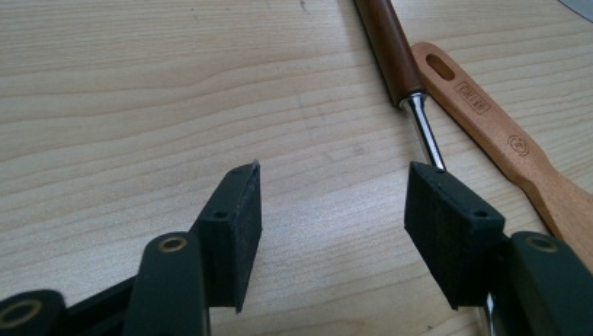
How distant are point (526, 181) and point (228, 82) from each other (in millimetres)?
155

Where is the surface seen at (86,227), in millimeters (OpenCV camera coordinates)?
(-81, 23, 122)

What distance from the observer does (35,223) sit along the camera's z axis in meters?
0.120

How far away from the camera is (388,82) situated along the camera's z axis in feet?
0.537

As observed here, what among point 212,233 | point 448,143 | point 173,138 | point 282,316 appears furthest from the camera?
point 448,143

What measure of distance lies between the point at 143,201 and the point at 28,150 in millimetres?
53

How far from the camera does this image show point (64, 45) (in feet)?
0.508

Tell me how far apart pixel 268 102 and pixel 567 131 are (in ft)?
0.572

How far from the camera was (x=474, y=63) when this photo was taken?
0.633 feet

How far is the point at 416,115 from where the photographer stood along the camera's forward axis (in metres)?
0.153

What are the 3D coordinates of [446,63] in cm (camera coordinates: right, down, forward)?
(8.5, -5.9, 17.6)

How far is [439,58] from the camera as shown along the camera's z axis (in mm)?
177

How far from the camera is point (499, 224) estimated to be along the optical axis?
0.067 m

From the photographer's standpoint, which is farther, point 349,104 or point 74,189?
point 349,104

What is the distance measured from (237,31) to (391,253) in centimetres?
14.0

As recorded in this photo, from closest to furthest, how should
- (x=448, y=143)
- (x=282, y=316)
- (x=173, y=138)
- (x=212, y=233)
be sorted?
(x=212, y=233) < (x=282, y=316) < (x=173, y=138) < (x=448, y=143)

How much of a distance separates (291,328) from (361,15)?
0.565 feet

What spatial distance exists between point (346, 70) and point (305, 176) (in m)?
0.069

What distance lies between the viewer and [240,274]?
2.96 inches

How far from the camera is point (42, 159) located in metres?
0.131

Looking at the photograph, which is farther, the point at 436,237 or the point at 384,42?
the point at 384,42

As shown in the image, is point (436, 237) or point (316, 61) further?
point (316, 61)

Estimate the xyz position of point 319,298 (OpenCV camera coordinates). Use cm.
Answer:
(0.9, 5.1, 12.3)
